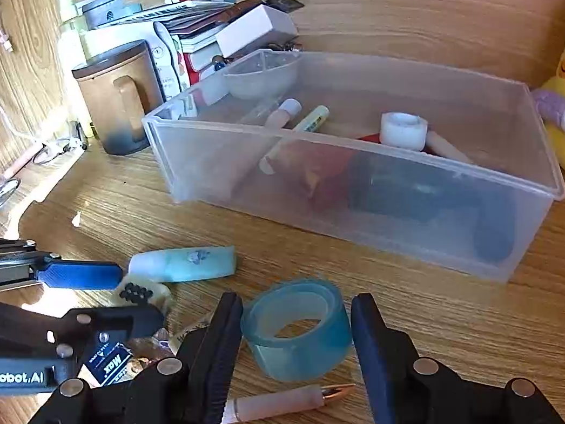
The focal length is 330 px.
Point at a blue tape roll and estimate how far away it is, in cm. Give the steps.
Pixel: (298, 358)
Edges: (249, 344), (347, 317)
Size in the image = sqrt((347 - 249)^2 + (344 - 317)^2) = 102 px
True size: about 3.5 cm
Distance = focal length * true size / size in the image = 330 * 3.5 / 102 = 11.3 cm
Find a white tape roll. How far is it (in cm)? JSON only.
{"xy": [401, 129], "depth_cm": 25.5}
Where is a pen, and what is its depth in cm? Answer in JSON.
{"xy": [307, 397], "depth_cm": 13.3}
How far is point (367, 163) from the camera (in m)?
0.160
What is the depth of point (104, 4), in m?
0.377
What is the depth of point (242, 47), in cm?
34.1
